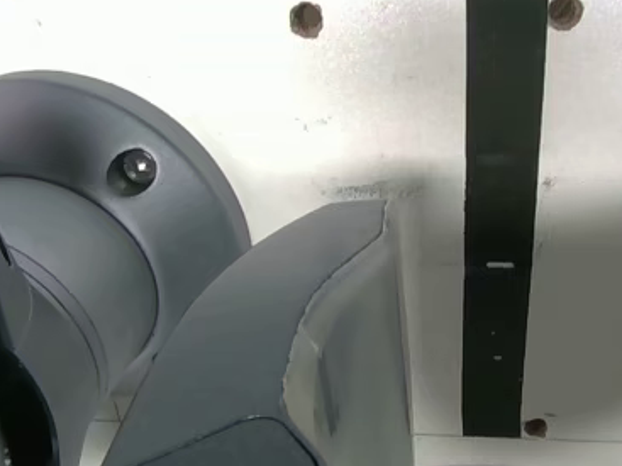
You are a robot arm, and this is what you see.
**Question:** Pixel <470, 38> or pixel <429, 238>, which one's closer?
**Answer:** pixel <470, 38>

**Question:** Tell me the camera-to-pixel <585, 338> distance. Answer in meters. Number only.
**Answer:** 0.197

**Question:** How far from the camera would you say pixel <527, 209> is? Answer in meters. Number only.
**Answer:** 0.182

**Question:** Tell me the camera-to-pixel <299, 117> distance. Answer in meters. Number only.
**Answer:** 0.183

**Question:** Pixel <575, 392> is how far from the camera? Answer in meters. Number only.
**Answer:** 0.207

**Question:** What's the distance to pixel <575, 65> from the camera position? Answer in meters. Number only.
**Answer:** 0.163

